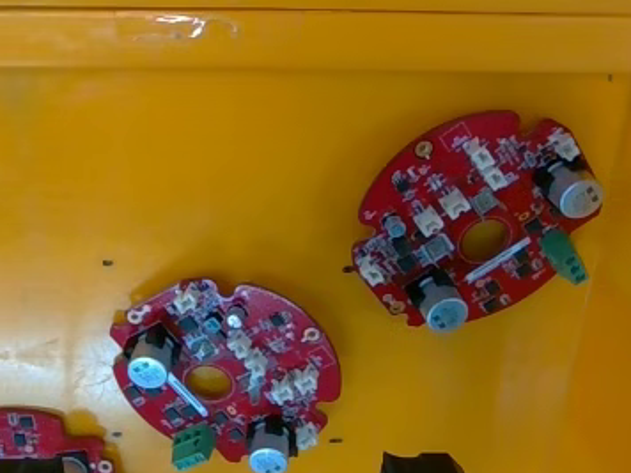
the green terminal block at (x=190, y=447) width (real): 1.7 cm
